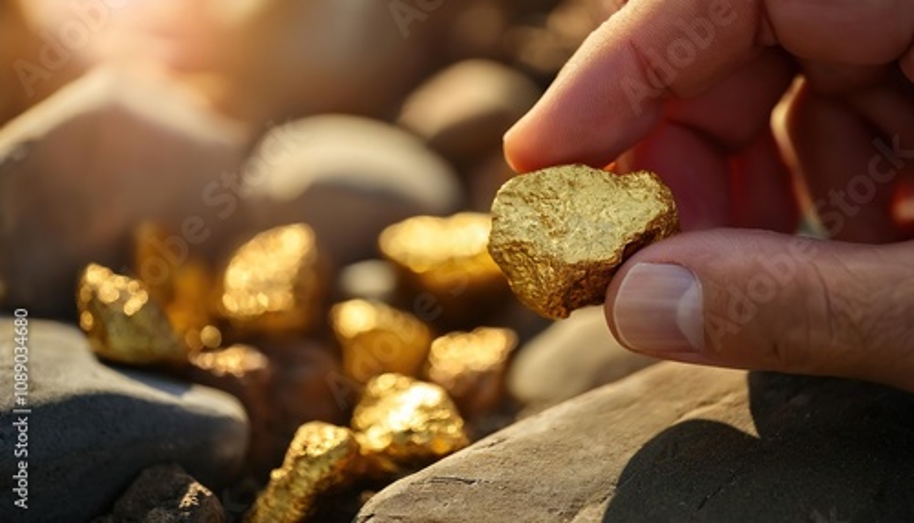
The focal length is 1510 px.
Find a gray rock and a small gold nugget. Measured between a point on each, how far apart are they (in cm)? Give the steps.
Gray rock: at (348, 181), depth ≈ 32.9 cm
Small gold nugget: at (574, 233), depth ≈ 22.5 cm
Difference in the image plane ≈ 4.3 cm
Depth difference = 32.9 - 22.5 = 10.4 cm
Total distance = sqrt(difference in the image plane^2 + depth difference^2) = sqrt(4.3^2 + 10.4^2) = 11.3 cm
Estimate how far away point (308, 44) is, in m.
0.38
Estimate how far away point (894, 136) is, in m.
0.26
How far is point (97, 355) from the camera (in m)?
0.26
